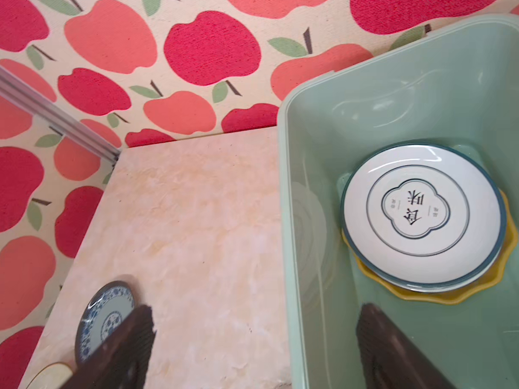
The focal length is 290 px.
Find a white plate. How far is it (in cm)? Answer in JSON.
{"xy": [422, 204], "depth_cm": 36.8}
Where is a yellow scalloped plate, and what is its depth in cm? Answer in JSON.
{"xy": [453, 297], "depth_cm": 32.1}
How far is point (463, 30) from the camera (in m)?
0.292
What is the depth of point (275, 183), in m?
0.544
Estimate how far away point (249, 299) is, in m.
0.458
